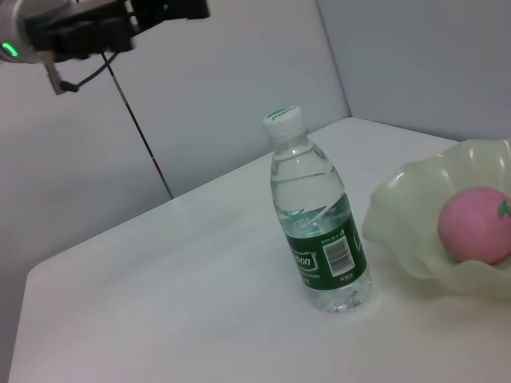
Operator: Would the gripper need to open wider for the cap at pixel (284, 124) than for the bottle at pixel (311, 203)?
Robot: no
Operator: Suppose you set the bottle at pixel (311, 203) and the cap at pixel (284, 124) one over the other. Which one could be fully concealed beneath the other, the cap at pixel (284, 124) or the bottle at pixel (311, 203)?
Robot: the cap
